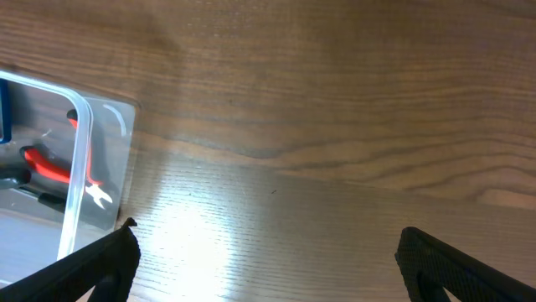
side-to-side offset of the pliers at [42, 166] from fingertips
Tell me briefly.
0.246 m to the left or so.
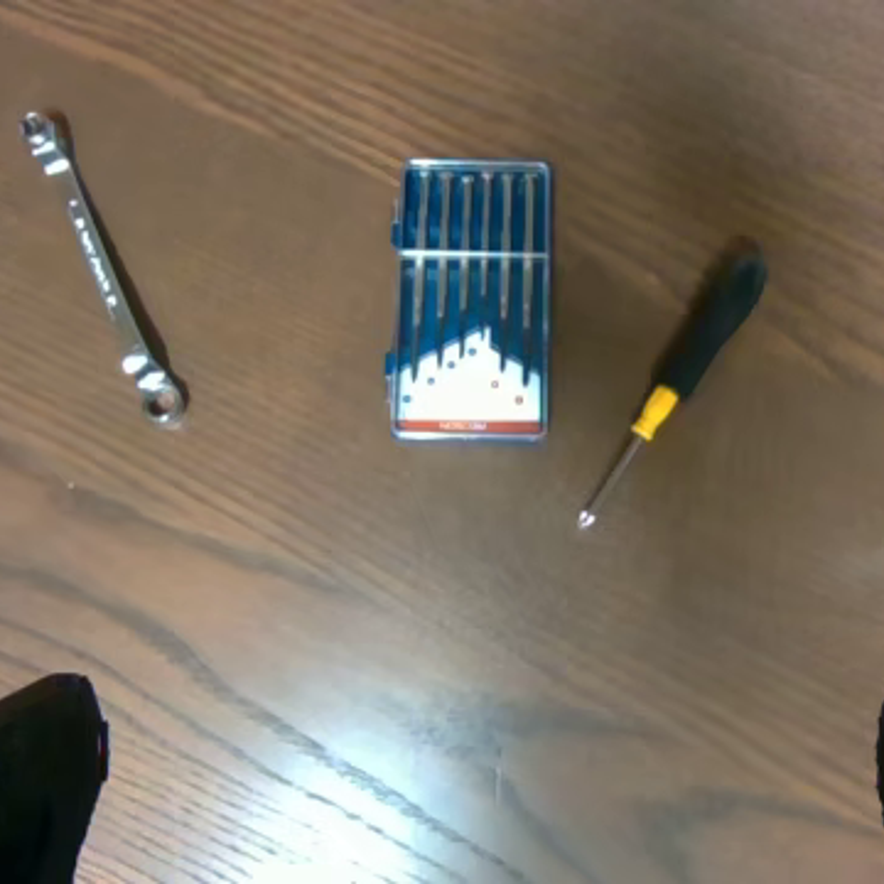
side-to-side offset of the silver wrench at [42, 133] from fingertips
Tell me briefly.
0.220 m to the left or so.
